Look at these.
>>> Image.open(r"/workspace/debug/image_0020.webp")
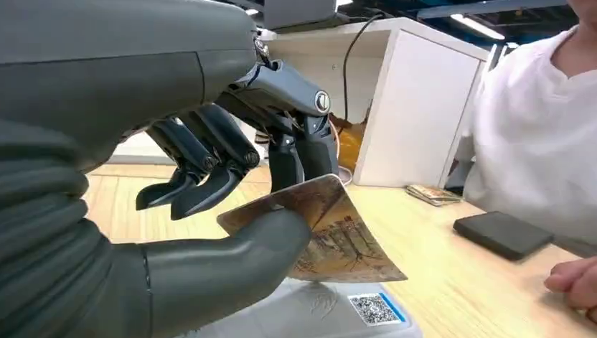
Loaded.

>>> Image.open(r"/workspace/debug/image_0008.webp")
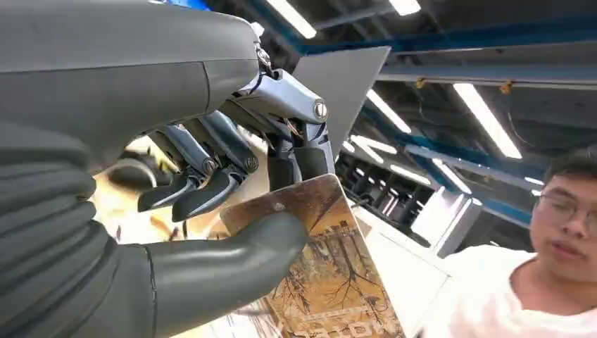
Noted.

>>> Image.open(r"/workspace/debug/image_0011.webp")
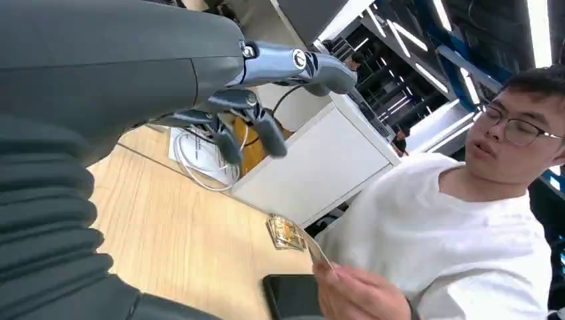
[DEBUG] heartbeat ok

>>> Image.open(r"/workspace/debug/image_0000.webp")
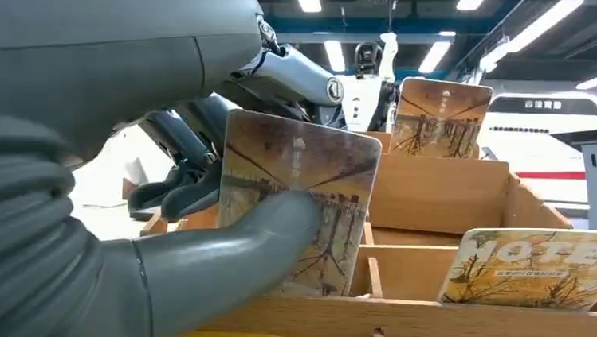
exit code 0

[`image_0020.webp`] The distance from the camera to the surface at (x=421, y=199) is 19.4 inches.
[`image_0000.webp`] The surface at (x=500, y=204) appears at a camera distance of 9.5 inches.
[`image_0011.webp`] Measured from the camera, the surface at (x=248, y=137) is 25.2 inches away.
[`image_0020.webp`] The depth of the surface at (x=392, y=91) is 18.4 inches.
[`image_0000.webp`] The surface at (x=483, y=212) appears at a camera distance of 9.7 inches.
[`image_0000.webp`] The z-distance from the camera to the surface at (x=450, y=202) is 9.8 inches.
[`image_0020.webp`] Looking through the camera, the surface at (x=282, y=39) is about 30.3 inches away.
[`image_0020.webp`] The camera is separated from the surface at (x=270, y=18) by 29.9 inches.
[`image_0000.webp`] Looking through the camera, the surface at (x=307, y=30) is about 169.5 inches away.
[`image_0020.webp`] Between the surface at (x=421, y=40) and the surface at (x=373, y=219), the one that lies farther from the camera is the surface at (x=421, y=40).
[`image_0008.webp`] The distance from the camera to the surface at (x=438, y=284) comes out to 19.5 inches.
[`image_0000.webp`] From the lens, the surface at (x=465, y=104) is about 8.9 inches away.
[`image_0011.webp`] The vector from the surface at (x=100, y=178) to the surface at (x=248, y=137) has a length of 13.5 inches.
